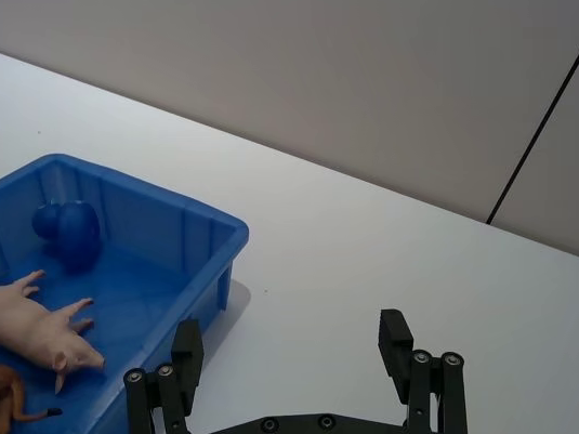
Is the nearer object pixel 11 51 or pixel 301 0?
pixel 301 0

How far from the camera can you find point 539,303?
383 millimetres

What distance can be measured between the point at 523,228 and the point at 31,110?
1.952 feet

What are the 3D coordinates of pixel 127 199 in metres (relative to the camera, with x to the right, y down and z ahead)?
(-0.123, -0.013, 0.319)

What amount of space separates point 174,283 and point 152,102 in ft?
1.122

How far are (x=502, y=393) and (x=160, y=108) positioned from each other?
511 mm

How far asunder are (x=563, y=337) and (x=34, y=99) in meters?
0.642

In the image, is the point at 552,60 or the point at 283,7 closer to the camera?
the point at 552,60

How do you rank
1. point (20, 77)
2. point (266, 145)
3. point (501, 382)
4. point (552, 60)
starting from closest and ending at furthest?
point (501, 382)
point (552, 60)
point (266, 145)
point (20, 77)

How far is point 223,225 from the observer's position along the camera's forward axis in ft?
0.974

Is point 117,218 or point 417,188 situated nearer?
point 117,218

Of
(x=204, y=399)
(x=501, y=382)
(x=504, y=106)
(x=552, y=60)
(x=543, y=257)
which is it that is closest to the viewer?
(x=204, y=399)

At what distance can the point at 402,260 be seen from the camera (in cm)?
40.4

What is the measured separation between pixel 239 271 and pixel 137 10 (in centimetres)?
37.0

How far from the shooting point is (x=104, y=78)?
59.6cm

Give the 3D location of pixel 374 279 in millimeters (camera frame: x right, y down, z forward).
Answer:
(75, 55, 377)

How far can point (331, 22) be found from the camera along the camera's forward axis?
17.19 inches

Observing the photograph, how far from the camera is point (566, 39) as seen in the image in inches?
14.42

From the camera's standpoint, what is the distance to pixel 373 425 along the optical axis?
0.113 metres

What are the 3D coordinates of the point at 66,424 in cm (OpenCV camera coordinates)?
(-12.8, 11.9, 23.8)

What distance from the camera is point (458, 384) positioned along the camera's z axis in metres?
0.137

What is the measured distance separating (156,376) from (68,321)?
0.152 metres

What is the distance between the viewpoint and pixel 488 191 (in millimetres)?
460
